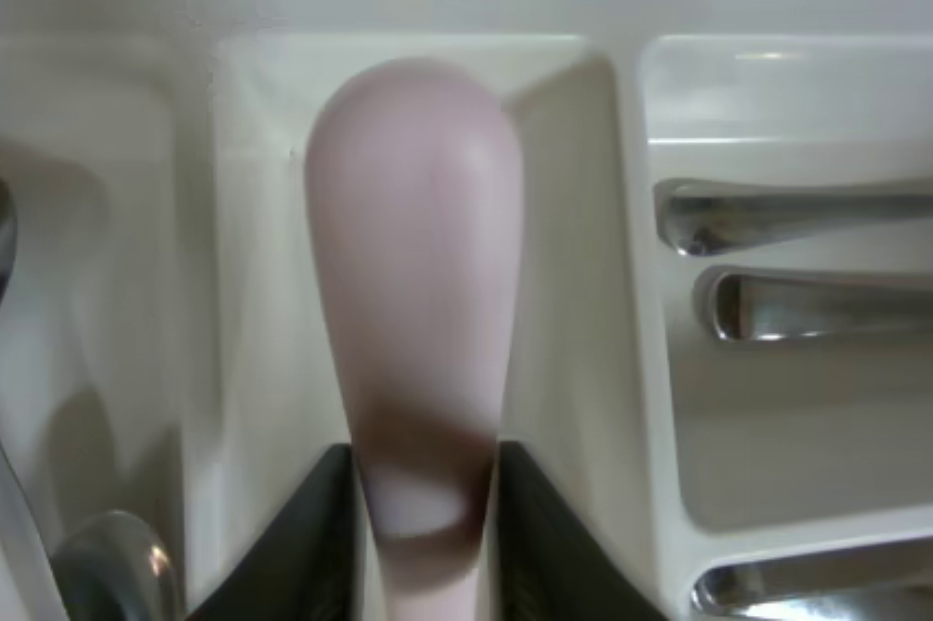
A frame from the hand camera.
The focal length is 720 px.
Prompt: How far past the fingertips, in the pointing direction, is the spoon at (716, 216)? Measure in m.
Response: 0.099 m

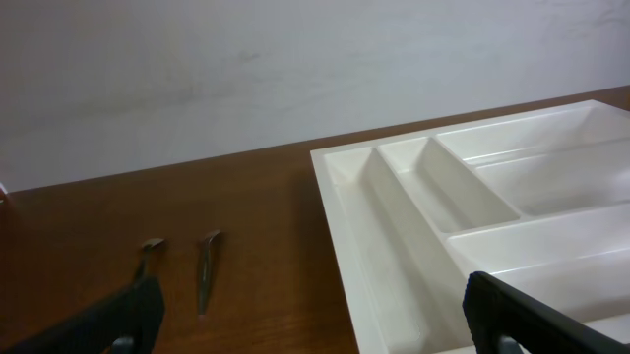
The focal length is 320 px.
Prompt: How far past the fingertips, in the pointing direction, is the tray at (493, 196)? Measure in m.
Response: 0.207 m

